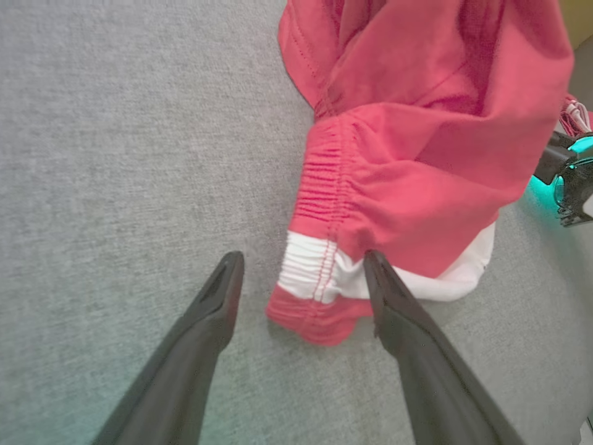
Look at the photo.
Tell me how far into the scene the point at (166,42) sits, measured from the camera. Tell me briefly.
Looks like 15.1 cm.
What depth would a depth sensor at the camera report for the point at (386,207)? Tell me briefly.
10.4 cm or so.
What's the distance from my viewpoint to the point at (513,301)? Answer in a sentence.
I'd estimate 19.8 cm.
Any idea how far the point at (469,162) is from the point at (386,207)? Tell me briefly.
4.8 cm
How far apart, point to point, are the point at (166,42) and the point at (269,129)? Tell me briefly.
Approximately 6.5 cm.
